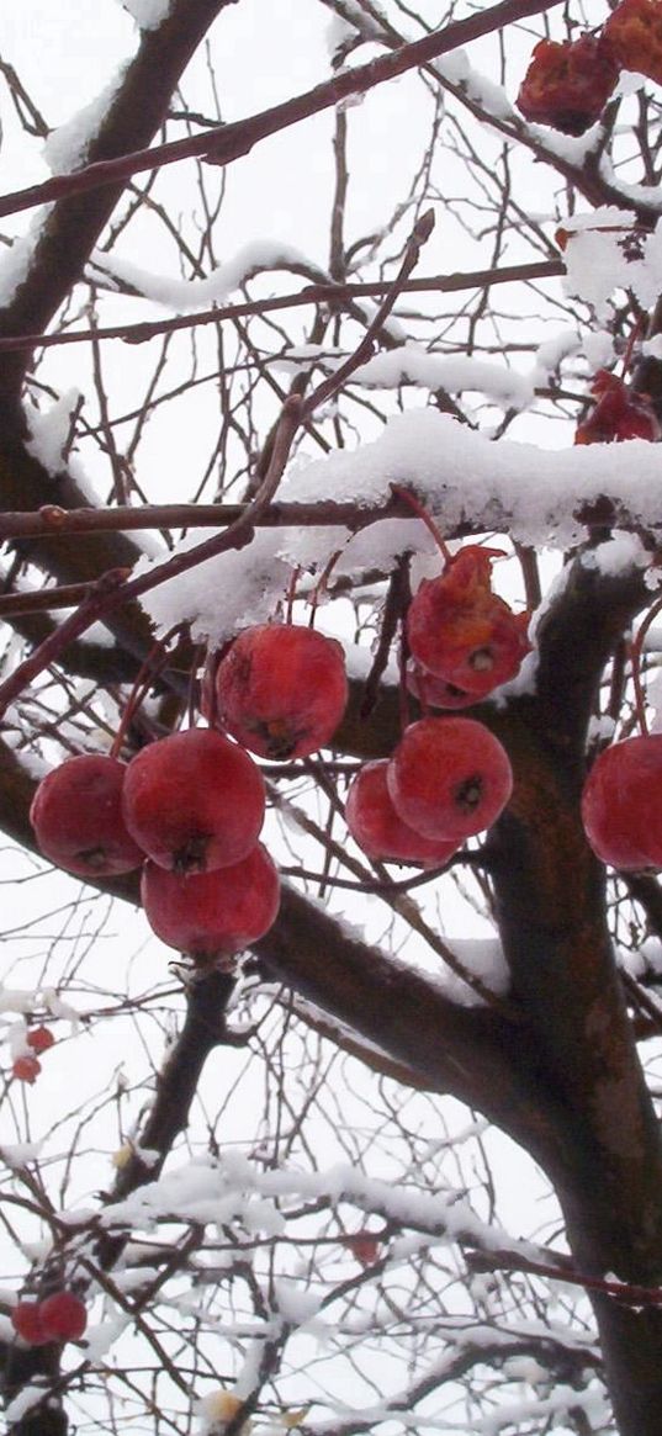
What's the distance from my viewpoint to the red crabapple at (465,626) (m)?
0.309

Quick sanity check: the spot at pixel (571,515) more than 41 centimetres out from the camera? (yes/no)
no

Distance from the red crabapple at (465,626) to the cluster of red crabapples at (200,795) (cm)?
6.6

